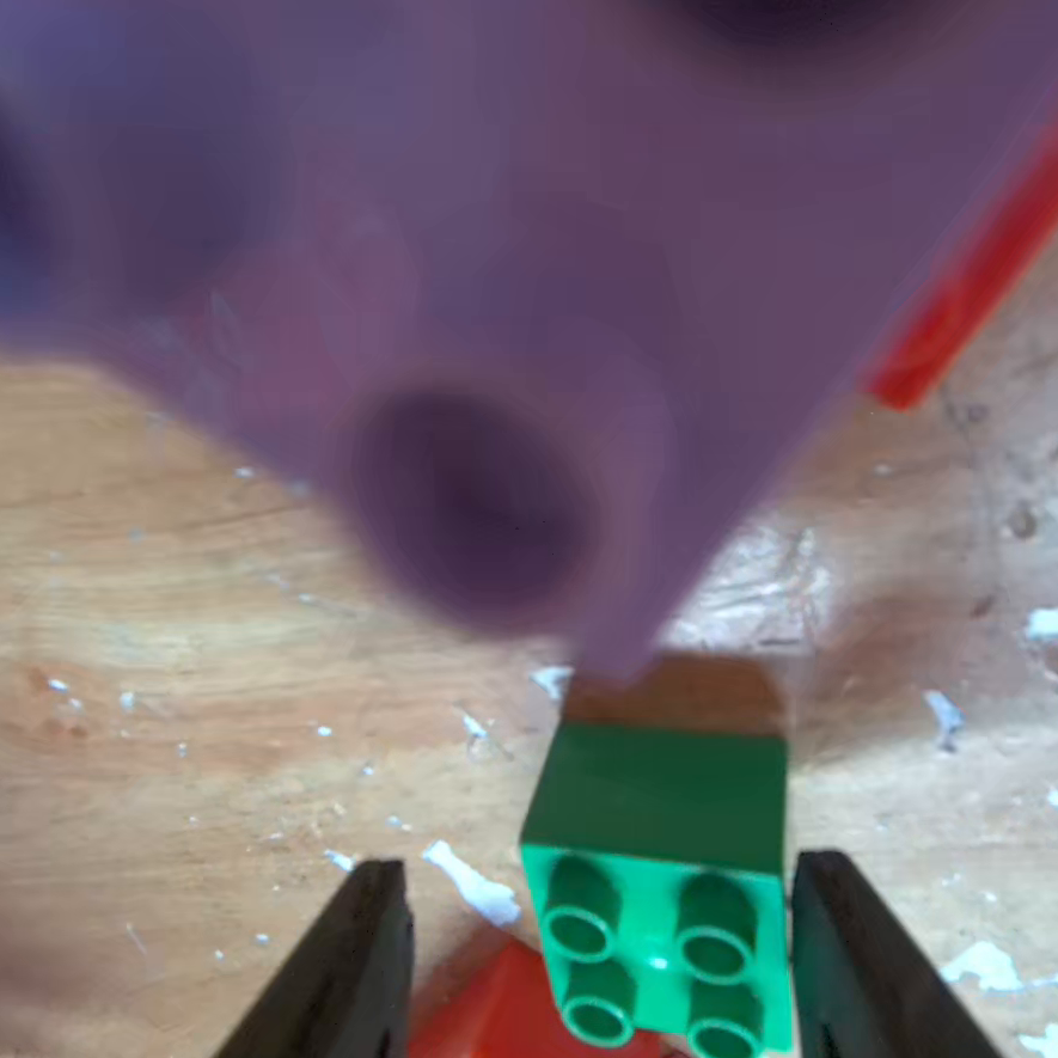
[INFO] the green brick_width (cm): 3.3
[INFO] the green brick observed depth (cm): 9.9
